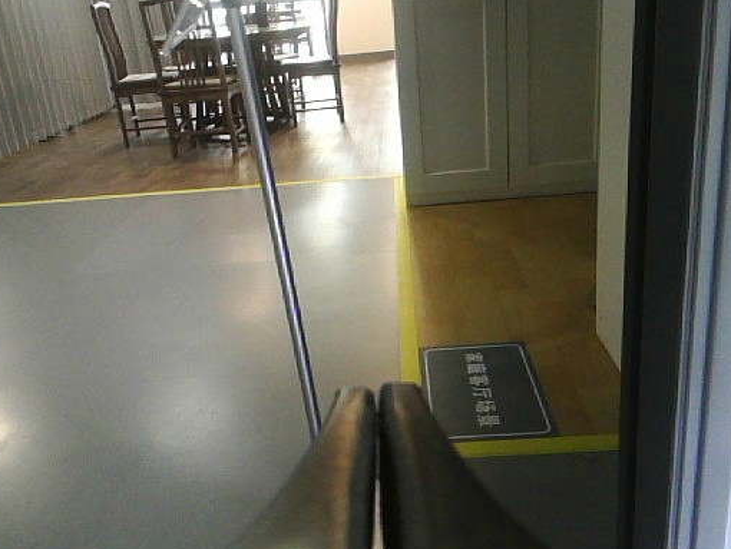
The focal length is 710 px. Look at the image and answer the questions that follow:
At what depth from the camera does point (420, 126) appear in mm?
3057

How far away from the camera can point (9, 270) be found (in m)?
2.98

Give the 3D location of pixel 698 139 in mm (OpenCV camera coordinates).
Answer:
(243, -99, 511)

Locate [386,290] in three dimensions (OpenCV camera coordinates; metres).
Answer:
(0.069, 0.054, 2.386)

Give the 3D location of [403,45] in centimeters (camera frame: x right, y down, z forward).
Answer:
(15.6, -95.4, 289.0)

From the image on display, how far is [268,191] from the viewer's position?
43.97 inches

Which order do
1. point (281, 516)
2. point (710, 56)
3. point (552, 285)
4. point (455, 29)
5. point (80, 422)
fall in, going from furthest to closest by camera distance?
point (455, 29), point (552, 285), point (80, 422), point (710, 56), point (281, 516)

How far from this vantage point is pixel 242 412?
5.928 ft

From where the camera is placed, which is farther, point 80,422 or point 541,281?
point 541,281

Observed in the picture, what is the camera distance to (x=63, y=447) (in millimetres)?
1756

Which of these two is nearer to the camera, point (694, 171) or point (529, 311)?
point (694, 171)

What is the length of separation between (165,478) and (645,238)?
52.10 inches

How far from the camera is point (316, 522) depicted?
2.98 inches

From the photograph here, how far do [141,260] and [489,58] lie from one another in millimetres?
1671

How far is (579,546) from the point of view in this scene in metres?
1.32

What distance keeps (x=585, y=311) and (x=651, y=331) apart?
1.58 m

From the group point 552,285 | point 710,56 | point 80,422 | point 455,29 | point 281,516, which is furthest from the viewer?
point 455,29

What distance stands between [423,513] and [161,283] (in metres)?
2.68

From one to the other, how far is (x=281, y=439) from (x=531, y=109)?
6.368ft

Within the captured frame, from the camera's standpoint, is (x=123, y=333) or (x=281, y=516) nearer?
(x=281, y=516)

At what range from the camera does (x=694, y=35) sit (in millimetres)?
489

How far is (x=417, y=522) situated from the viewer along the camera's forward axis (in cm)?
7.5

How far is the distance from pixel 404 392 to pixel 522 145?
3089mm
